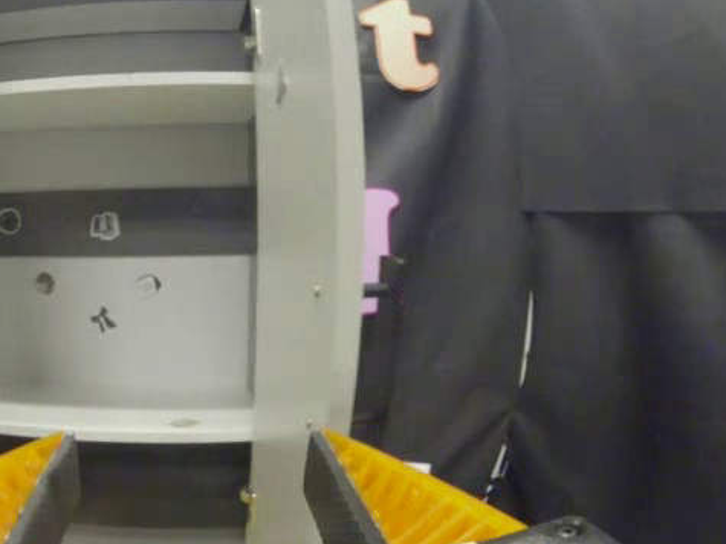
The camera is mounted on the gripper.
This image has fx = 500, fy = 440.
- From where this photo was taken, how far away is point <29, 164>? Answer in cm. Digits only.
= 70.5
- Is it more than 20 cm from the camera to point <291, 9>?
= Yes.
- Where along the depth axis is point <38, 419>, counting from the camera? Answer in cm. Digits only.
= 57.4
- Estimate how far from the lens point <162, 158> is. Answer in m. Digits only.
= 0.778
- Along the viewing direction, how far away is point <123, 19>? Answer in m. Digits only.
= 0.589
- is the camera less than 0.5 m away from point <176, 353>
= No.
